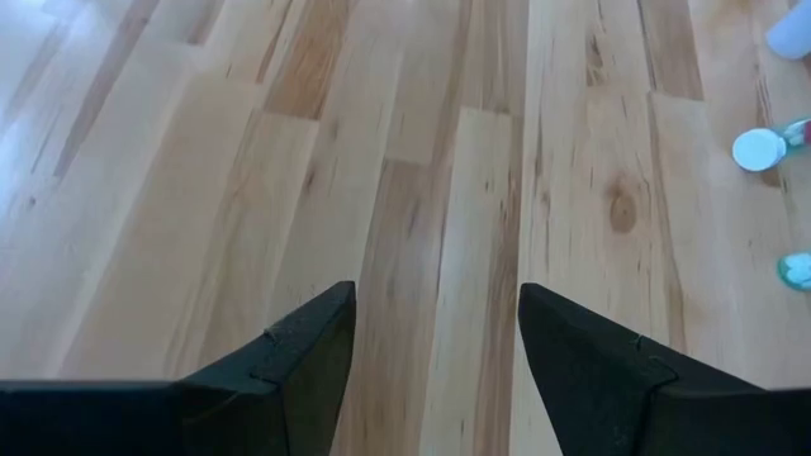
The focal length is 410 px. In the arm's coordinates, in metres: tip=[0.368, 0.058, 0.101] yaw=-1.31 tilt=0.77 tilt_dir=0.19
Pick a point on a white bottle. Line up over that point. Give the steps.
White bottle: pixel (790, 33)
Going straight down, the gripper lands at: (413, 357)
Error right in the picture ≈ 0.287 m
Error up in the picture ≈ 0.237 m
Picture right, in the arm's axes = (cos(yaw), sin(yaw)) = (cos(-1.31), sin(-1.31)) = (0.258, -0.966)
Picture up, in the arm's axes = (-sin(yaw), cos(yaw)) = (0.966, 0.258)
Move = error right * picture right + error up * picture up = 0.287 * (0.258, -0.966) + 0.237 * (0.966, 0.258) = (0.303, -0.216) m
New position = tip + move = (0.368, 0.058) + (0.303, -0.216) = (0.671, -0.158) m
Length of the move = sqrt(0.303^2 + (-0.216)^2) = 0.372 m
Lined up before the move (within 0.02 m)? 0.372 >= 0.02, so no
